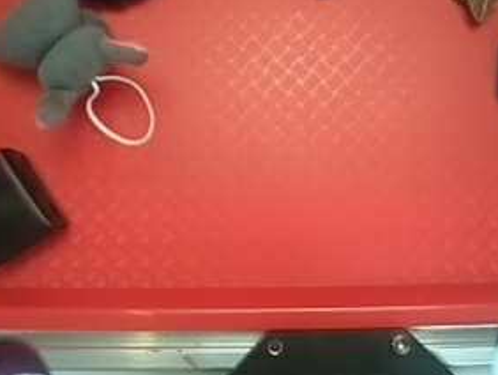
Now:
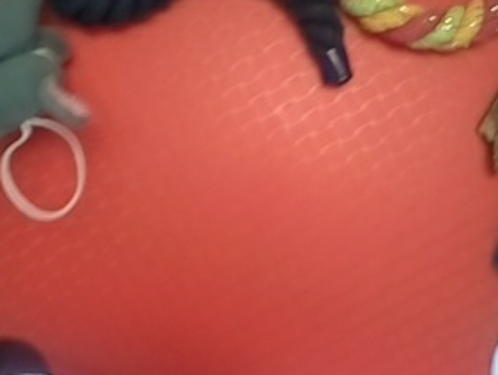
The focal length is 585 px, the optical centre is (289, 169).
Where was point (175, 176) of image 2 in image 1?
[221, 102]
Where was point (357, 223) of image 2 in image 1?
[380, 96]
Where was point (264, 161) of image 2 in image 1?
[289, 70]
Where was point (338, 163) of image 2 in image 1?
[349, 54]
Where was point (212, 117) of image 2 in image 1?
[237, 47]
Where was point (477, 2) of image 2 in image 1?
out of view
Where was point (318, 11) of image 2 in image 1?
out of view
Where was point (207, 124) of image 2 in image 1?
[235, 54]
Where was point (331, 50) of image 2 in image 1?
out of view
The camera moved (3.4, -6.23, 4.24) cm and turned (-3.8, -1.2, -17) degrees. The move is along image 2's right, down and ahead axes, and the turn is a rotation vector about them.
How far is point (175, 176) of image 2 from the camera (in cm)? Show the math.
Match in image 1: (221, 102)
Lens distortion: small
Corrected for the turn = (221, 102) rotated by (3.8, 1.2, 17) degrees = (261, 48)
Shift in y = 48 - 176 = -128 px
Pixels from centre = 48 - 169 = -121 px
Depth = (focal length · move down - pixels from centre · move ahead) / shift = (585 · (-6.23) - (-121) · 4.24) / (-128) = (-3644.55 - (-513.04)) / (-128) = -3131.51 / (-128) = 24.5 cm
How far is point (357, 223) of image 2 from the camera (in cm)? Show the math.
Match in image 1: (380, 96)
Lens distortion: small
Corrected for the turn = (380, 96) rotated by (3.8, 1.2, 17) degrees = (417, 89)
Shift in y = 89 - 223 = -134 px
Pixels from centre = 89 - 169 = -80 px
Depth = (focal length · move down - pixels from centre · move ahead) / shift = (585 · (-6.23) - (-80) · 4.24) / (-134) = (-3644.55 - (-339.2)) / (-134) = -3305.35 / (-134) = 24.7 cm
